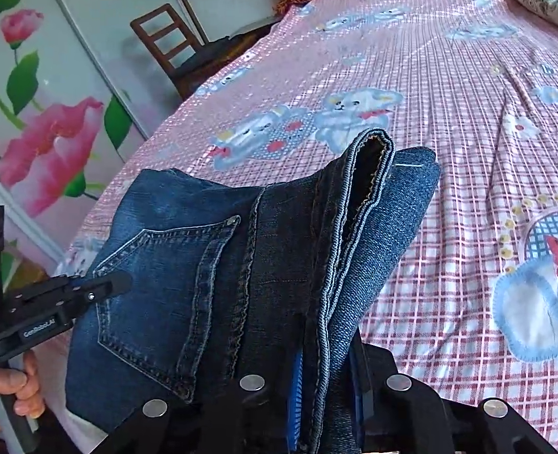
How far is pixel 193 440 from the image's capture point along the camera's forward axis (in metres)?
0.06

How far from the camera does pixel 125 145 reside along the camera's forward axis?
1.50m

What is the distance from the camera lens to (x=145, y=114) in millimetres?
1585

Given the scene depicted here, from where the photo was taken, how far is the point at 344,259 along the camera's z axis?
0.11 meters

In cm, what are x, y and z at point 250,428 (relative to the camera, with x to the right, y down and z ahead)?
(-0.8, 4.8, 6.5)

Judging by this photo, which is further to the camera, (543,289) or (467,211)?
(467,211)

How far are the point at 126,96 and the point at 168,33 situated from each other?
15.94 inches

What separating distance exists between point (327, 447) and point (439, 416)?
4.2 centimetres

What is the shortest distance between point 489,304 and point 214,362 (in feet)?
0.57

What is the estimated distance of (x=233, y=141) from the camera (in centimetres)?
47.5

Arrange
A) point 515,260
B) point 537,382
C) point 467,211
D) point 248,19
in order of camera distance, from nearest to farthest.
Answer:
point 537,382
point 515,260
point 467,211
point 248,19

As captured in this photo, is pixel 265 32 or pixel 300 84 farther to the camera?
pixel 265 32

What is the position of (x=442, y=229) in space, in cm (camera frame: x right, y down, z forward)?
(12.6, 0.0, 22.2)

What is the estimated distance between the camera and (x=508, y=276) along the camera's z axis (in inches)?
6.79

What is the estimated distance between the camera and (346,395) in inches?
3.33

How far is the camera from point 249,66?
2.595ft

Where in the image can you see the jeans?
[223, 270]

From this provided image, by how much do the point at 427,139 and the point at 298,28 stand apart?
845mm
